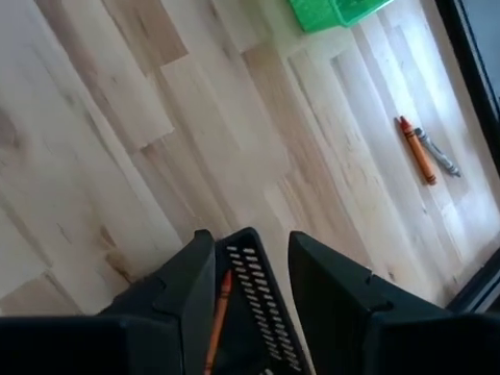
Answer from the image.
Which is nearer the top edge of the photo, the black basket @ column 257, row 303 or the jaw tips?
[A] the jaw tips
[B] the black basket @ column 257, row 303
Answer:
A
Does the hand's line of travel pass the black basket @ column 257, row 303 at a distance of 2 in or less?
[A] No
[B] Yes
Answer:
A
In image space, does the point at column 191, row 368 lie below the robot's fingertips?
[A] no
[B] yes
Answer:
B
